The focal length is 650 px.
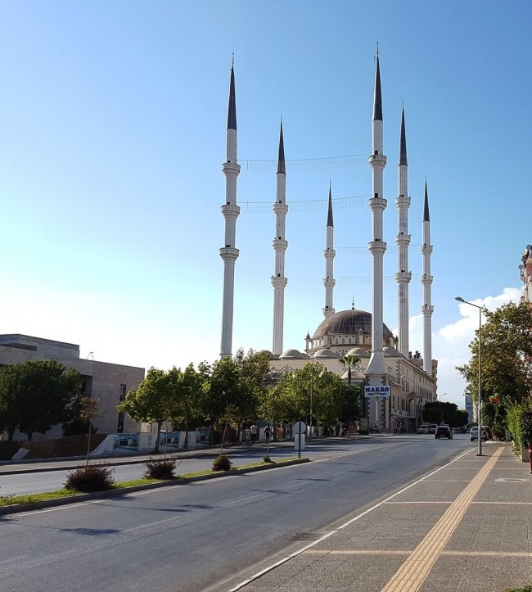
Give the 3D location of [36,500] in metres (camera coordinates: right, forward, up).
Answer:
(-5.13, 14.62, -4.57)

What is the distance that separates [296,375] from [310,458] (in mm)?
36953

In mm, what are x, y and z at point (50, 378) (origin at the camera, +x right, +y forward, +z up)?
(-15578, 47250, -5971)

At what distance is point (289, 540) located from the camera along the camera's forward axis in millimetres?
10930

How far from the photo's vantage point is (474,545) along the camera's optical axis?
9.78 meters

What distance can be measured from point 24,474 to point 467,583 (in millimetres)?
22751

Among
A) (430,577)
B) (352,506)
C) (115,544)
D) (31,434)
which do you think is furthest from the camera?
(31,434)

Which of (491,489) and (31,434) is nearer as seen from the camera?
(491,489)

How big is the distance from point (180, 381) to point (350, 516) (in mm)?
29523

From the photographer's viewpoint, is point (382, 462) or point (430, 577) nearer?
point (430, 577)

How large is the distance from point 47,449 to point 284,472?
18.7 m

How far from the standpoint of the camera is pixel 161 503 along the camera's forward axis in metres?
15.3

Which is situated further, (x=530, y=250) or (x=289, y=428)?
(x=289, y=428)

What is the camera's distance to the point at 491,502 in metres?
15.1

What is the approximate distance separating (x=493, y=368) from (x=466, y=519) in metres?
28.0

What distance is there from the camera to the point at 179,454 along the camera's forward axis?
130 ft

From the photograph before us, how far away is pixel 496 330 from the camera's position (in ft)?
128

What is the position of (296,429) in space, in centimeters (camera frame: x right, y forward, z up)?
(151, 3222, -657)

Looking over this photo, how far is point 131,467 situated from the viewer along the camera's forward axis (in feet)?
96.8

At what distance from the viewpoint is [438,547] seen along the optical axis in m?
9.70

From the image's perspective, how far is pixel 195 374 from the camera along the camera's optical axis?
145ft

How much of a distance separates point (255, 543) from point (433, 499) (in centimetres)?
672

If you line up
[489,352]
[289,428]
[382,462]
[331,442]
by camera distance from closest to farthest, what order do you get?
[382,462]
[489,352]
[331,442]
[289,428]
